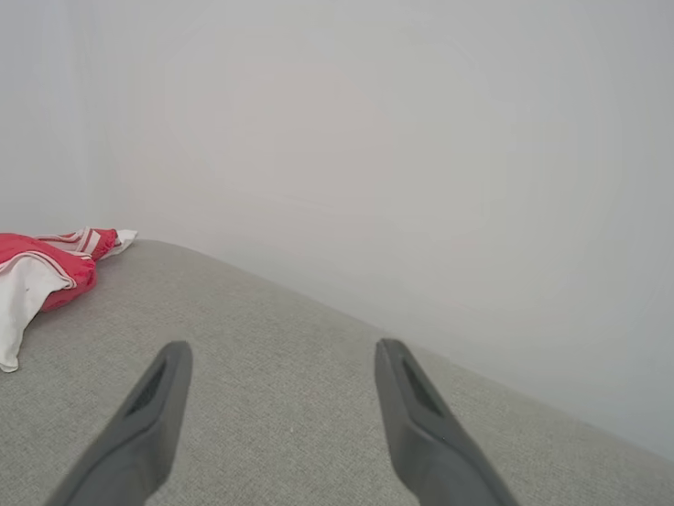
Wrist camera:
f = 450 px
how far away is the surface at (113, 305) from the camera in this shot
44.3 cm
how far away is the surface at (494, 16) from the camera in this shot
46.8 cm
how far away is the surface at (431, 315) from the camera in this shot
60.5 cm
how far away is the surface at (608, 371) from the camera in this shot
52.4 cm
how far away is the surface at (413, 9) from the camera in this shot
50.1 cm
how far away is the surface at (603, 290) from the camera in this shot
50.1 cm
